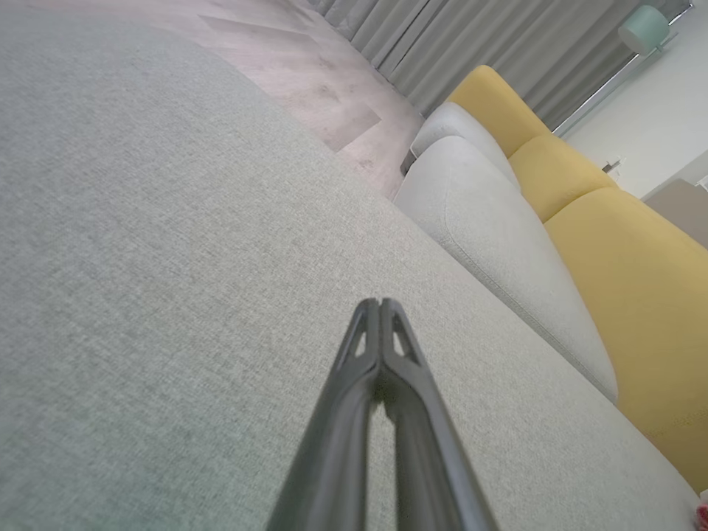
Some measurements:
Question: the depth at the spot at (557,42) (m)?
Answer: About 2.90 m.

Question: Which sits further from the lens, the spot at (89,48) or the spot at (652,51)?
Answer: Farther: the spot at (652,51)

Question: Estimate the camera's range to the spot at (458,349). Measure in m.
Answer: 0.27 m or so.

Question: how far is it the spot at (328,72) to the spot at (584,88)
Measure in m.
Answer: Somewhere around 2.35 m.

Question: How much is the distance from the spot at (458,349) to the spot at (551,127) (m)?
Answer: It's about 3.65 m.

Question: Hey, which is nearer the camera, the spot at (328,72) or the spot at (584,88)?
Answer: The nearer one is the spot at (328,72).

Question: i need the depth for the spot at (551,127)
Measure in m.
Answer: About 3.20 m from the camera.

